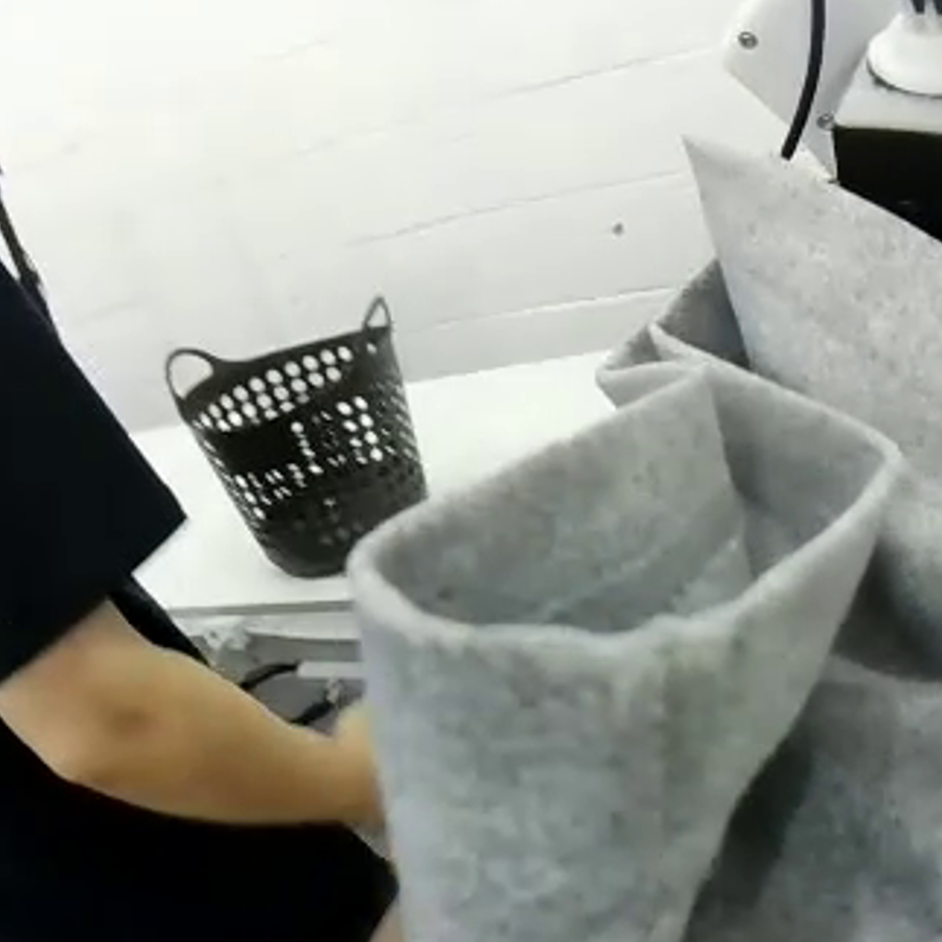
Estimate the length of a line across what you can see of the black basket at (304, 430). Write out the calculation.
True size ≈ 19.8 cm
Edges: (216, 472), (409, 424)
Apparent size = √((409 − 216)² + (472 − 424)²) = 199 px
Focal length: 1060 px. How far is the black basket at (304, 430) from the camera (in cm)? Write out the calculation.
Distance = focal length × true size / apparent size = 1060 × 19.8 / 199 = 105.5 cm
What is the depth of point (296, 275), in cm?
192.6
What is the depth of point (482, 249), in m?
1.74
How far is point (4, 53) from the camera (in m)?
1.89
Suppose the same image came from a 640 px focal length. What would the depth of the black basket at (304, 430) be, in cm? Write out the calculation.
Distance = focal length × true size / apparent size = 640 × 19.8 / 199 = 63.7 cm
